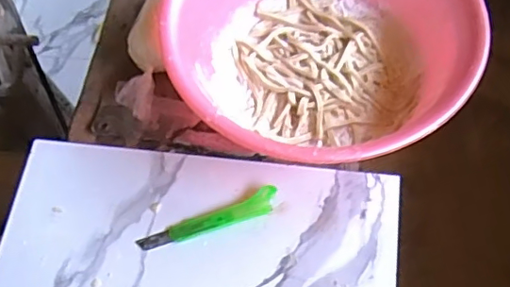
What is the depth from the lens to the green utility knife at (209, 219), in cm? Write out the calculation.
Opposite edges: (141, 249), (277, 191)
Physical size across the view ≈ 18.9 cm
Apparent size = sqrt((277 - 141)^2 + (249 - 191)^2) = 148 px
Focal length ≈ 540 px
Depth = focal length * physical size / apparent size = 540 * 18.9 / 148 = 69.0 cm
